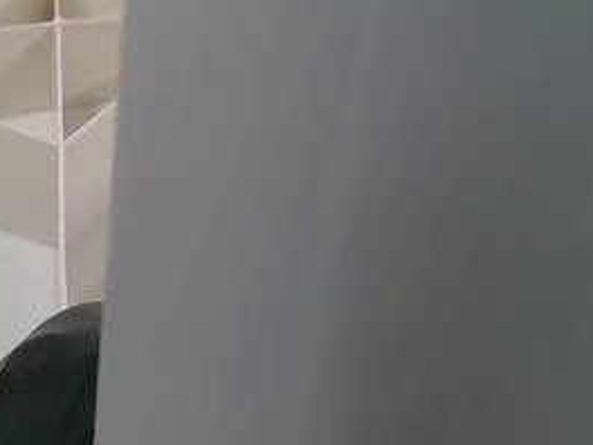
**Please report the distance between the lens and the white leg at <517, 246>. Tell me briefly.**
Looks like 5.7 cm.

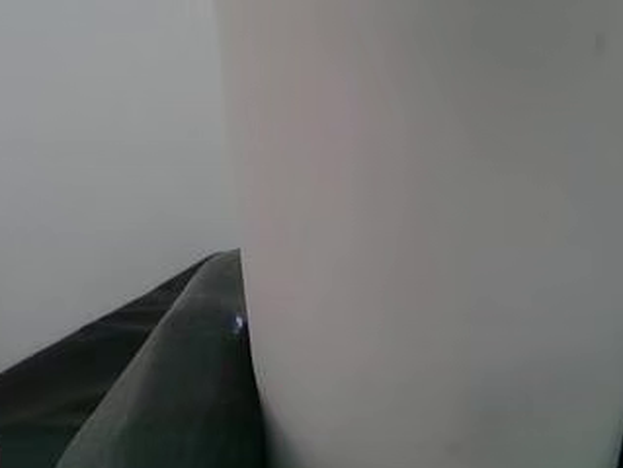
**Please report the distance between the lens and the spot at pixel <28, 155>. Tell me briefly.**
Looks like 56.4 cm.

